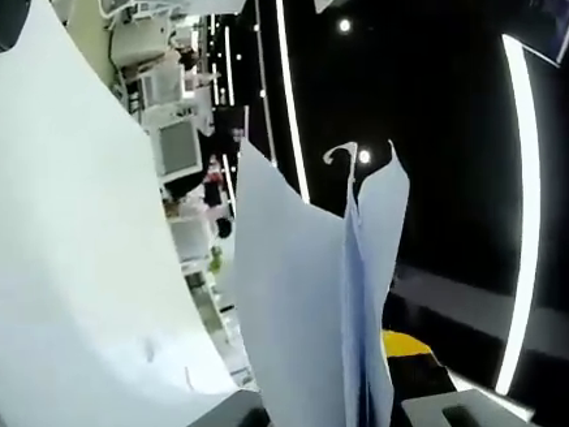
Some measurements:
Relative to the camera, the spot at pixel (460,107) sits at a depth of 1.79 m.
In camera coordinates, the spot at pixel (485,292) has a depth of 1.95 m.
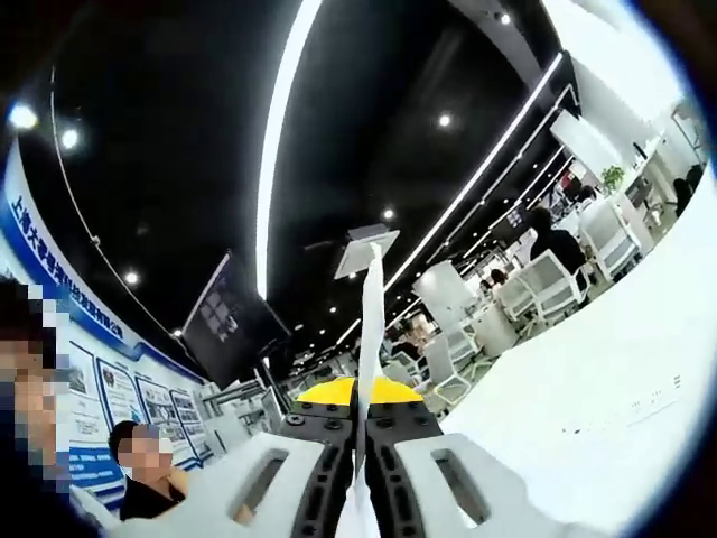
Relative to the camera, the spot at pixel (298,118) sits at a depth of 1.78 m.
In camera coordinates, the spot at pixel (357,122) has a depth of 2.11 m.
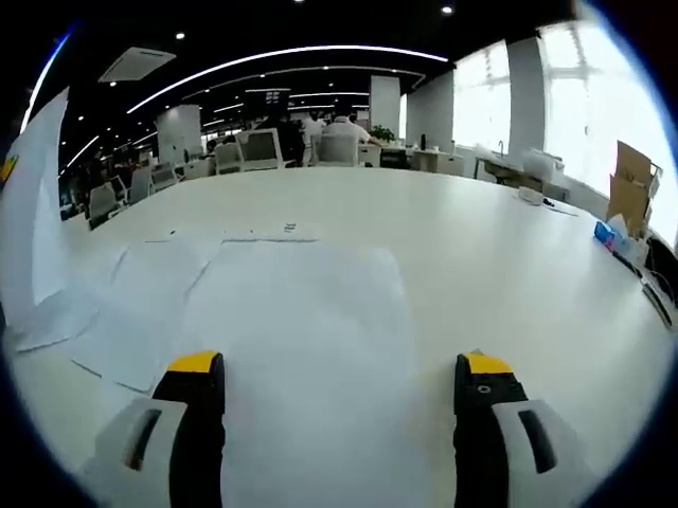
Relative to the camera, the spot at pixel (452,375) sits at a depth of 0.10 m.
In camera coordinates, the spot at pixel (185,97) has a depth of 3.67 m.
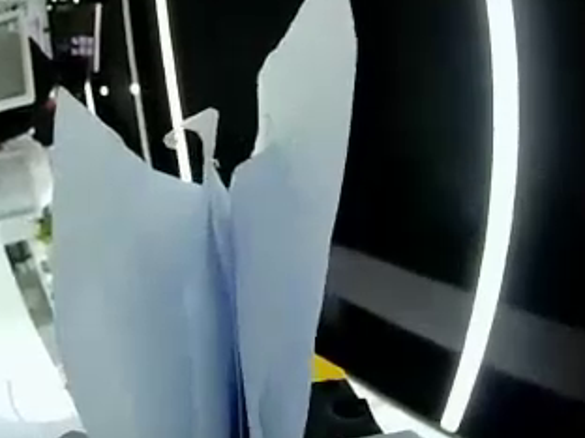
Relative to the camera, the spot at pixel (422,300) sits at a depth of 2.66 m.
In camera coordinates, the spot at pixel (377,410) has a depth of 2.99 m.
